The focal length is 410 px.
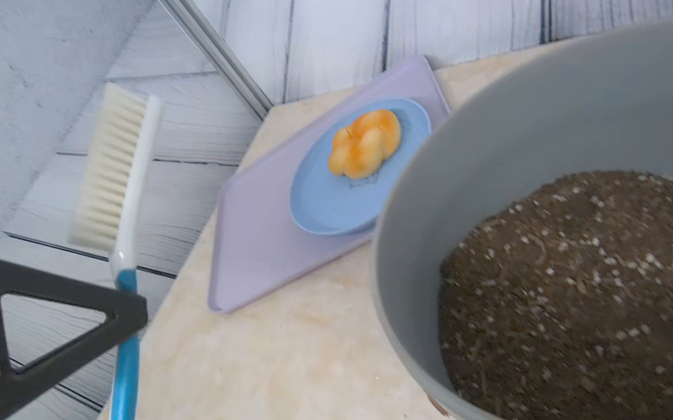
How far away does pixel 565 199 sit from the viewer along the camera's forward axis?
26.0 cm

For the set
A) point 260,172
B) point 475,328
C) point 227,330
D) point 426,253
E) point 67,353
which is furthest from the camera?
point 260,172

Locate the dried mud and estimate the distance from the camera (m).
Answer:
(654, 310), 0.200 m

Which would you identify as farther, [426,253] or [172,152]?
[172,152]

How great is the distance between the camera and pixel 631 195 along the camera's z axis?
0.24 metres

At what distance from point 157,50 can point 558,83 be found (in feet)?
2.08

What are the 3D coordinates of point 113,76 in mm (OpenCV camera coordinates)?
(-340, -183, 648)

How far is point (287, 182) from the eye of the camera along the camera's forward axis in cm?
61.5

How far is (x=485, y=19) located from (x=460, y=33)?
34 mm

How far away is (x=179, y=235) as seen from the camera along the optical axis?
710 mm

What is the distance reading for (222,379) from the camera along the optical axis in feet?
1.52

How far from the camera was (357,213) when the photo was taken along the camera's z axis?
0.49m

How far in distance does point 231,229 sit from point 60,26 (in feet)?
1.15

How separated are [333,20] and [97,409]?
652 millimetres

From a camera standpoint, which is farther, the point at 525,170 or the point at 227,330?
the point at 227,330

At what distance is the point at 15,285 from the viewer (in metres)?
0.15

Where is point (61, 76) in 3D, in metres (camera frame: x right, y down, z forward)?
(-0.391, -0.171, 0.603)

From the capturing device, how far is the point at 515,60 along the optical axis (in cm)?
49.7
